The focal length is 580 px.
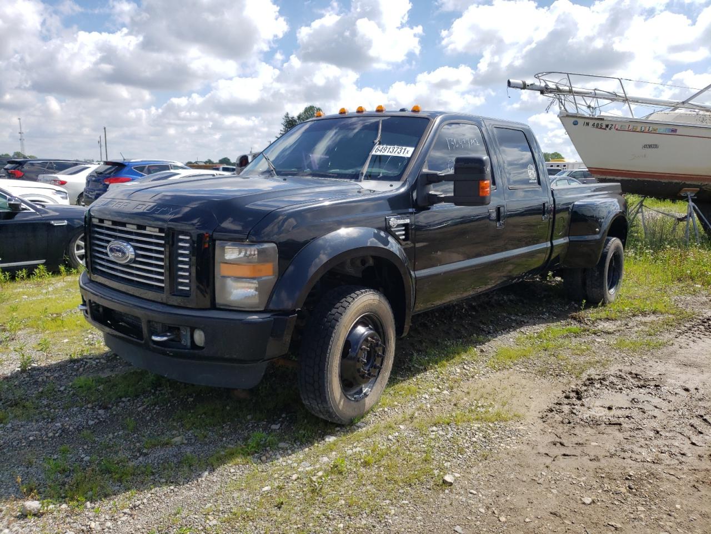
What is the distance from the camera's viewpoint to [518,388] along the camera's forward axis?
169 inches

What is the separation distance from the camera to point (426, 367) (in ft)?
15.3

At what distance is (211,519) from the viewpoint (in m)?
2.68

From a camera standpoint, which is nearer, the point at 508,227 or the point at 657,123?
the point at 508,227

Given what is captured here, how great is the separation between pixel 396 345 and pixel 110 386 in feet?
7.75

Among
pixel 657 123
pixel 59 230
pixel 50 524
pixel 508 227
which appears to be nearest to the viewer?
pixel 50 524

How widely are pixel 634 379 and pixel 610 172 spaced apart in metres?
9.73

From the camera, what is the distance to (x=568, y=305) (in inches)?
266

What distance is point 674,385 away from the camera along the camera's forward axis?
4.35 m

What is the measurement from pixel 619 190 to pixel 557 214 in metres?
1.92

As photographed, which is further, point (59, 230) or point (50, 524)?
point (59, 230)

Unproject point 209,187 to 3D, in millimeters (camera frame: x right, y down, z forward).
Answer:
(-923, -501, 3641)

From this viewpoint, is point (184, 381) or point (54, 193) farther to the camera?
point (54, 193)

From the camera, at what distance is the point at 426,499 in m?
2.85

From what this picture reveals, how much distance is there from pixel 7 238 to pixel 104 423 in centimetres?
508

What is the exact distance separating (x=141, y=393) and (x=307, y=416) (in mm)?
1245

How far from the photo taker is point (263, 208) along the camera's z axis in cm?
320

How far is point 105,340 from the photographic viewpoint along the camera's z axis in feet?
12.7

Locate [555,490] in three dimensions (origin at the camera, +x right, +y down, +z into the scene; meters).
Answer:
(1.02, 1.14, 2.93)

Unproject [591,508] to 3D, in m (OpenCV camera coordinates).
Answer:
(1.14, 1.17, 2.78)

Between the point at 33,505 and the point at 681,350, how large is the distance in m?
5.11

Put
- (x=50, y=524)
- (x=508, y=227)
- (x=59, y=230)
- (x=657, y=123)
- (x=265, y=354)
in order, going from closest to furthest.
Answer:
(x=50, y=524), (x=265, y=354), (x=508, y=227), (x=59, y=230), (x=657, y=123)

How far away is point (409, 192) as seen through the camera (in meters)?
3.97
